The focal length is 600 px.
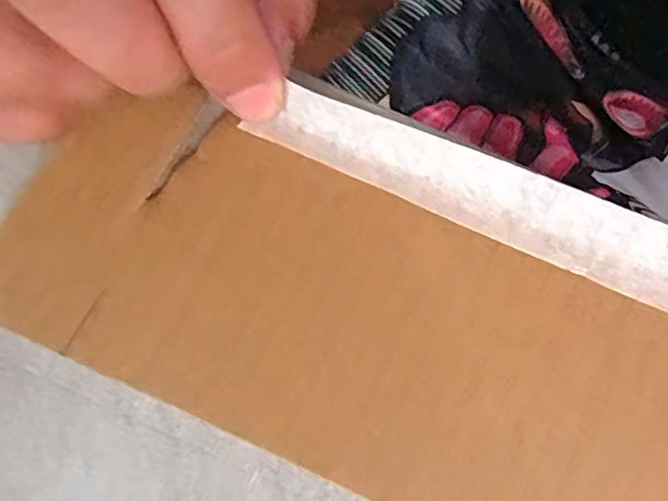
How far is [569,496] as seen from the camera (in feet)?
0.363

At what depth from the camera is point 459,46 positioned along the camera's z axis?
37.2cm

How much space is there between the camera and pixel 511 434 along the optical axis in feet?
0.382

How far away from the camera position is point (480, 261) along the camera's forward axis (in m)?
0.131

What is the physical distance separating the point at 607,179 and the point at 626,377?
0.296 m

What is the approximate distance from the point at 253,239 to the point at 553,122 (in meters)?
0.270

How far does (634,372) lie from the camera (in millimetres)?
117

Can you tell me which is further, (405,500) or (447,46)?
(447,46)

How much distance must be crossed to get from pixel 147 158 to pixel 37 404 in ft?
0.199

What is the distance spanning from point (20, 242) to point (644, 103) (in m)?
0.317

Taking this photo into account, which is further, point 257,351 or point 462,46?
point 462,46

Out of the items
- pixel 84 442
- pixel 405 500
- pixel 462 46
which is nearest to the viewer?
pixel 405 500

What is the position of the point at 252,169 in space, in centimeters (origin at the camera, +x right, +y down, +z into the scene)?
(-1.8, -1.8, 14.8)

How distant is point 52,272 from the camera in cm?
14.6

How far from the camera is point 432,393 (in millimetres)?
123

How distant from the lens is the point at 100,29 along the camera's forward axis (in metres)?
0.120

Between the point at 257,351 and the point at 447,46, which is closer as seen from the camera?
the point at 257,351

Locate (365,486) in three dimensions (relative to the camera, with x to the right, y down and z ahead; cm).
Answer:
(0.7, 4.8, 11.9)

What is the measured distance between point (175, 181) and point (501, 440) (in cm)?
9.5

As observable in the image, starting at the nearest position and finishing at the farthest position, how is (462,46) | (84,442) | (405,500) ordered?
(405,500) → (84,442) → (462,46)

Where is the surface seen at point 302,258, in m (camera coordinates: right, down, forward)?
(-0.006, 0.002, 0.138)

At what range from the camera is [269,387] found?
5.10 inches

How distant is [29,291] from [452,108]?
27.6cm
